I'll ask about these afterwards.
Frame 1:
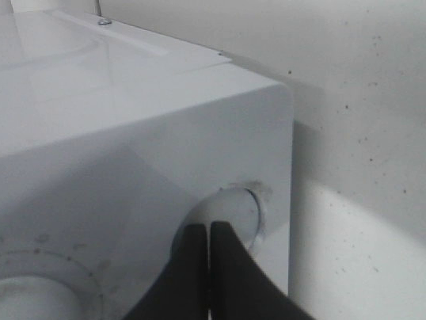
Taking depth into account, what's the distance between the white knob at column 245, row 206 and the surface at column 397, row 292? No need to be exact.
53 mm.
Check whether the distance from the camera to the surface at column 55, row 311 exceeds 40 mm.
Yes.
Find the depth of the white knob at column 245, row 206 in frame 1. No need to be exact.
121 mm.
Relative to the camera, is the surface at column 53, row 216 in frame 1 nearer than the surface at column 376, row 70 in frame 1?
Yes.
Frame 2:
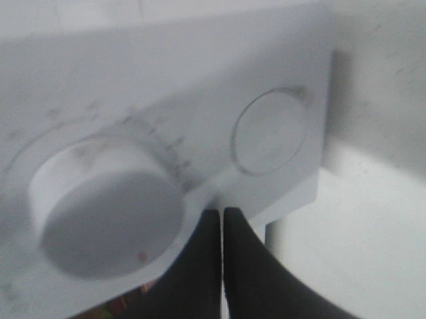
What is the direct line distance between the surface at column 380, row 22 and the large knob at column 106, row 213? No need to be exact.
111 mm.
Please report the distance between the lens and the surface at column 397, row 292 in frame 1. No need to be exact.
124 mm.
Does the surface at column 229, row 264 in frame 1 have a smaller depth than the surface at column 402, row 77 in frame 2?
Yes.
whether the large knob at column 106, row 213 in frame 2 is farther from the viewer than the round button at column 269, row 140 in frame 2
No.
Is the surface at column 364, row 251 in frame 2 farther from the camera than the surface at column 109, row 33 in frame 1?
No.
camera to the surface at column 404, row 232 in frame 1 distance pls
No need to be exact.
118 mm.
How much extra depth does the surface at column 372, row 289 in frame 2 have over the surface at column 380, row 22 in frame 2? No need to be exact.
34 mm.
